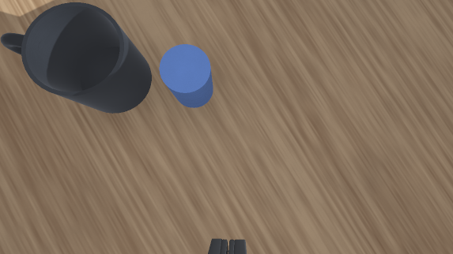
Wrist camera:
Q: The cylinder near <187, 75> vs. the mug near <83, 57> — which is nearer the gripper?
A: the cylinder
